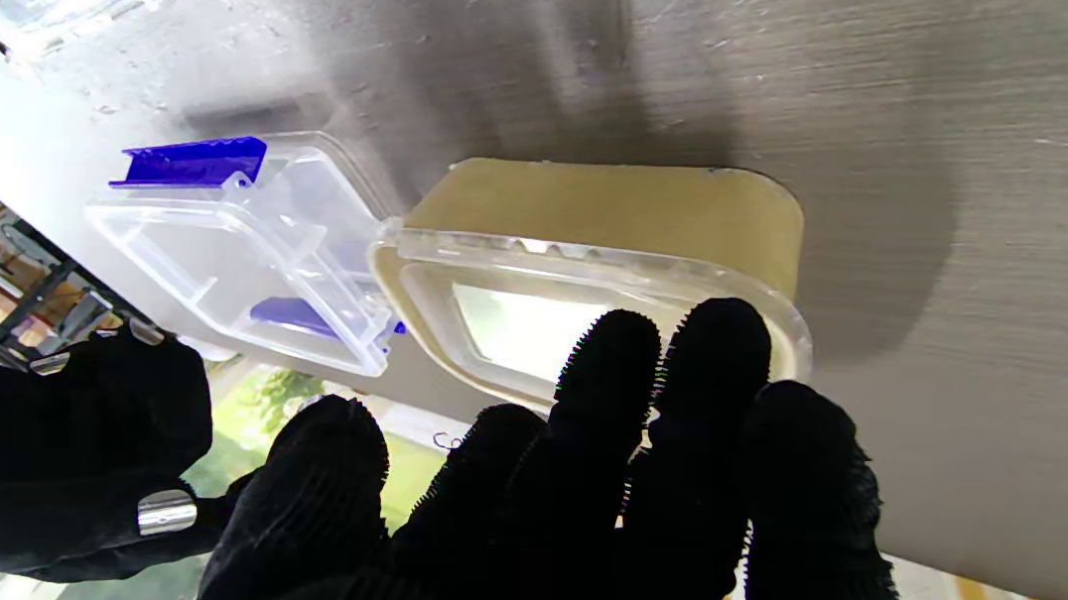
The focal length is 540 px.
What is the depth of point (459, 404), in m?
0.51
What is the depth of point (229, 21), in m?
0.24
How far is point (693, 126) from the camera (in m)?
0.17
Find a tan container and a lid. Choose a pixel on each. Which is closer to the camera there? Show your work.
Tan container: pixel (617, 213), depth ≈ 17.6 cm
Lid: pixel (538, 316), depth ≈ 20.9 cm
Comparison: 17.6 < 20.9
Closer to the camera: tan container
